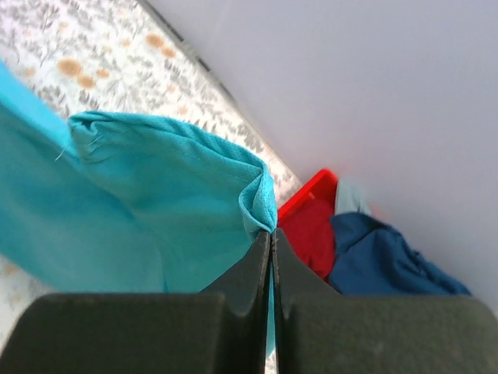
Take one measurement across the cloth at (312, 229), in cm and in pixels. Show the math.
Actual span ≈ 12.5 cm
Opposite edges: (300, 208), (333, 264)
Apparent span = sqrt((333 - 300)^2 + (264 - 208)^2) = 65 px
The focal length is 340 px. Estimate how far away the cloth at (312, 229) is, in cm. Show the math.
Distance = focal length * actual span / apparent span = 340 * 12.5 / 65 = 65.4 cm
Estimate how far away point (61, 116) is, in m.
0.587
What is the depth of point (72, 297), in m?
0.034
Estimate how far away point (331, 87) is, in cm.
63.4
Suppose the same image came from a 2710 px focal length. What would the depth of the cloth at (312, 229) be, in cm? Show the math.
Distance = focal length * actual span / apparent span = 2710 * 12.5 / 65 = 521.2 cm
